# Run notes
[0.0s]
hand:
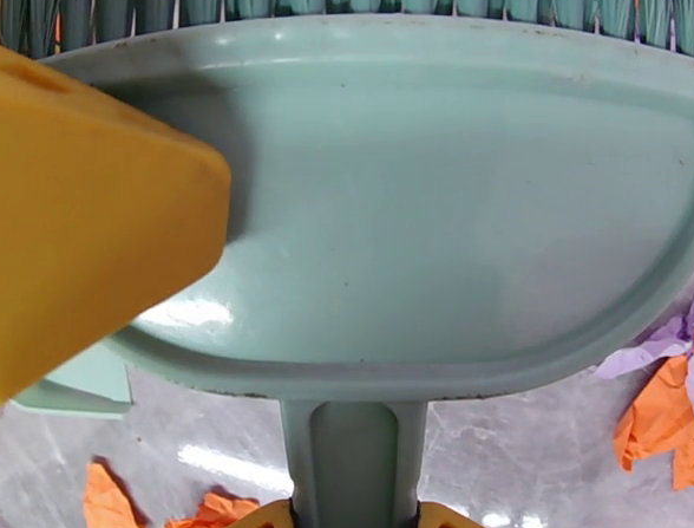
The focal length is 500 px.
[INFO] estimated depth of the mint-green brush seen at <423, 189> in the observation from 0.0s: 61 mm
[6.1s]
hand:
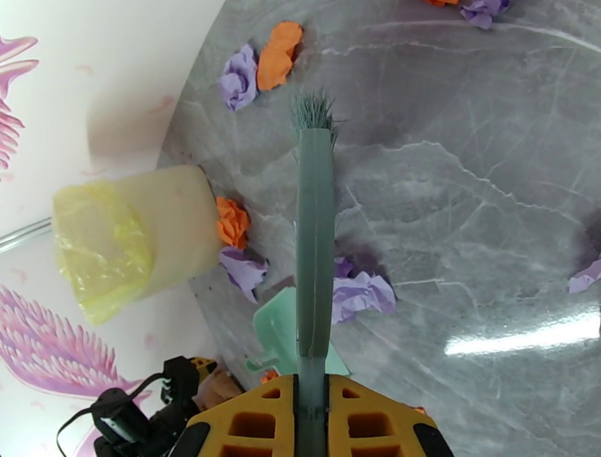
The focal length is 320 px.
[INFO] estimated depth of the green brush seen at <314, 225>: 77 mm
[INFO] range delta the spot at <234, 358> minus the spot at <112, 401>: 413 mm
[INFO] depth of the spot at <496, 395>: 207 mm
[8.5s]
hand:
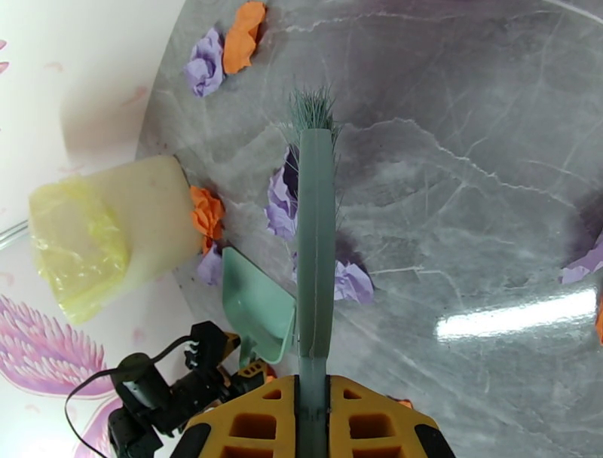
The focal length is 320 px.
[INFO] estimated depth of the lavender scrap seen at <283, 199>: 279 mm
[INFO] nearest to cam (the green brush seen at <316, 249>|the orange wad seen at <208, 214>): the green brush
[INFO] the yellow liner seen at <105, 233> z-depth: 361 mm
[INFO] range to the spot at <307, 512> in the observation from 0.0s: 77 mm
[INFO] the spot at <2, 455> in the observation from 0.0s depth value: 349 mm
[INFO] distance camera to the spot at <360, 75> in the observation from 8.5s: 198 mm
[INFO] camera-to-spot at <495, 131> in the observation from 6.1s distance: 167 mm
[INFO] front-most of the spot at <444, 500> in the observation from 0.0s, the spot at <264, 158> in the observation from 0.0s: the spot at <264, 158> in the observation from 0.0s
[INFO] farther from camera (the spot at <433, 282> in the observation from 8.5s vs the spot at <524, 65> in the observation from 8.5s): the spot at <433, 282> in the observation from 8.5s
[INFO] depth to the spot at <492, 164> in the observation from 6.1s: 176 mm
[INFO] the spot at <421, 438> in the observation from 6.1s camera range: 55 mm
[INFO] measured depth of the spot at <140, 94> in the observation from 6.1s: 447 mm
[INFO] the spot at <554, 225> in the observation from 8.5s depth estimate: 138 mm
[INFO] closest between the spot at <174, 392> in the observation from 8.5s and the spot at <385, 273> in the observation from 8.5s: the spot at <385, 273> in the observation from 8.5s
